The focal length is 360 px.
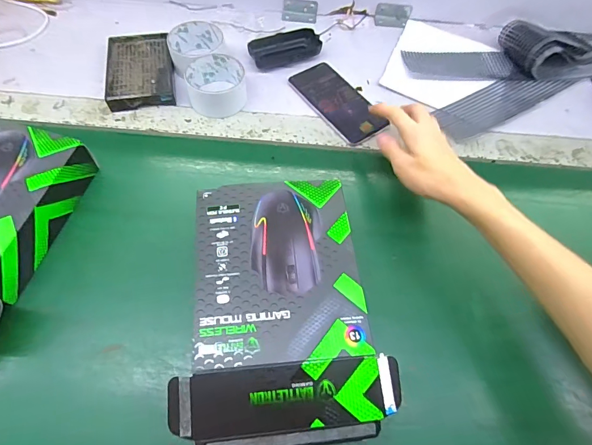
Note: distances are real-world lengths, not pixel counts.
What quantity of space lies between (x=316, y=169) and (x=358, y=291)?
0.19 metres

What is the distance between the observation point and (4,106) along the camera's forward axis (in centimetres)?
48.0

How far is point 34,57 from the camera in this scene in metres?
0.53

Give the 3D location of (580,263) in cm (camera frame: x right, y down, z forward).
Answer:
(24.3, 3.5, 31.4)

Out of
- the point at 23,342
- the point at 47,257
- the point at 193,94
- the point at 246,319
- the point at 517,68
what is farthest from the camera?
the point at 517,68

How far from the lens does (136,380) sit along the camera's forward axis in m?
0.34

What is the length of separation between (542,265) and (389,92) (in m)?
0.32

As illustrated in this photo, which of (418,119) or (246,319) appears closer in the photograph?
(246,319)

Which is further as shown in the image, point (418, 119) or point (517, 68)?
point (517, 68)

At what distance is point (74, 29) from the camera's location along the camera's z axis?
1.848 feet

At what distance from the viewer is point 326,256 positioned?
1.151 ft

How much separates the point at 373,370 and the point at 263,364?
9.7 cm

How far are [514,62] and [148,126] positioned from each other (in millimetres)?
560

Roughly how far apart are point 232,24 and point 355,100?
0.821 feet

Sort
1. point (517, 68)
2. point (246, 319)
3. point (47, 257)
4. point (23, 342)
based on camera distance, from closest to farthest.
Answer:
point (246, 319) → point (23, 342) → point (47, 257) → point (517, 68)

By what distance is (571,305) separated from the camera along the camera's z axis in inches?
12.07

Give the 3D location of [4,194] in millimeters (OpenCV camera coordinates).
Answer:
(-302, -28, 358)

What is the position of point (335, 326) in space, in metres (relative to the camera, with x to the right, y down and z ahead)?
(0.035, 0.093, 0.322)

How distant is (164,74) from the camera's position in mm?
508

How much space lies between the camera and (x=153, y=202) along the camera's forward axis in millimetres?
428

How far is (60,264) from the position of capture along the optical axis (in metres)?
0.39

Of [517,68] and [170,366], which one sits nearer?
[170,366]

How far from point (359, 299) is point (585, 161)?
401 millimetres
